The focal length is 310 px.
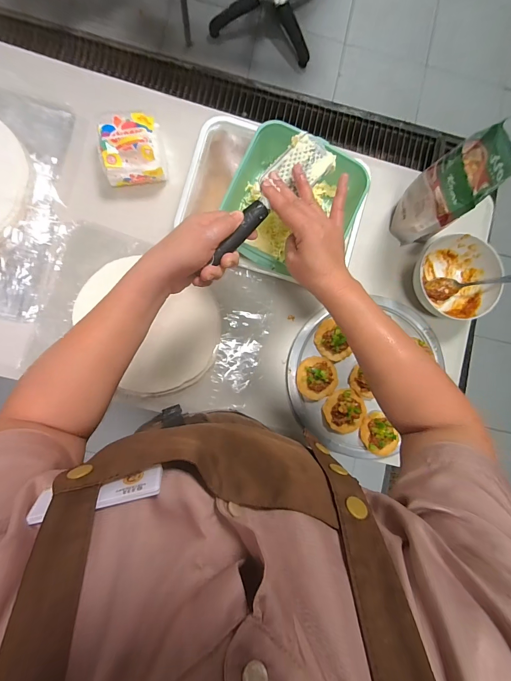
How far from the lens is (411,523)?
0.698ft

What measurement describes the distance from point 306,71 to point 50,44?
1.220m

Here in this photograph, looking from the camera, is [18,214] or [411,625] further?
[18,214]

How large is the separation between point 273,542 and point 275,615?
0.055 meters

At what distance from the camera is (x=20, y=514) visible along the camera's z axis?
0.586 feet

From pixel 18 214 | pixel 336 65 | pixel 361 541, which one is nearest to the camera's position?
pixel 361 541

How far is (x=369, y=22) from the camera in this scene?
70.16 inches

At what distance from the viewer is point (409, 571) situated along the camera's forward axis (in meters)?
0.187

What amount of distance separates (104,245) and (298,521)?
572 mm

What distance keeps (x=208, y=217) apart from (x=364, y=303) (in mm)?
205

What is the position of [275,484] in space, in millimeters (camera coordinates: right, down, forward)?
(14, 105, 227)

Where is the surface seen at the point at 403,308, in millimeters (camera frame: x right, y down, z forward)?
(305, -66, 649)

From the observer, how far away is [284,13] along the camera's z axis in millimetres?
1579

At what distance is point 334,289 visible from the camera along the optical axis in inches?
14.54

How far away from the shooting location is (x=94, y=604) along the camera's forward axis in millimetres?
148

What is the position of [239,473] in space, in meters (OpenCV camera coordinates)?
(-0.012, 0.100, 0.234)

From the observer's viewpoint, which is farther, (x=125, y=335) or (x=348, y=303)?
(x=348, y=303)

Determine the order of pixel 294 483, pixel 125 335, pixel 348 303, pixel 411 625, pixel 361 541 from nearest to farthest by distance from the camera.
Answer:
1. pixel 411 625
2. pixel 361 541
3. pixel 294 483
4. pixel 125 335
5. pixel 348 303

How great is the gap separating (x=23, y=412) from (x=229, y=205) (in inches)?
14.80

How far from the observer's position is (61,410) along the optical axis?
29.8 centimetres

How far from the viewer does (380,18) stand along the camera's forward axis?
1.798 m

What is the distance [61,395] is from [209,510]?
0.187 meters
